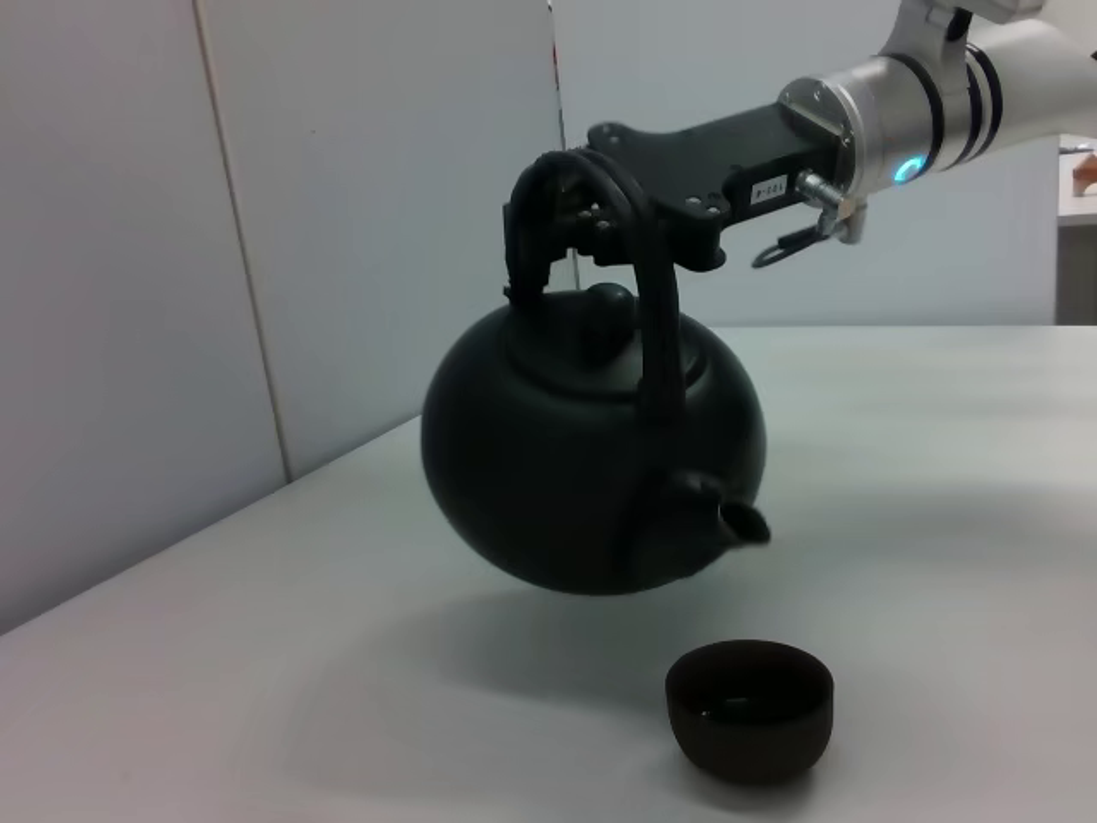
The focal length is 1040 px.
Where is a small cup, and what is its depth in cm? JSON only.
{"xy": [751, 708], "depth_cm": 34.6}
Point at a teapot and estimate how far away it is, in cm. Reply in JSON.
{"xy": [592, 455], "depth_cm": 32.9}
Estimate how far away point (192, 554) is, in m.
0.564
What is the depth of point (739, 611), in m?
0.428
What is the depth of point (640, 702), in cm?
37.3
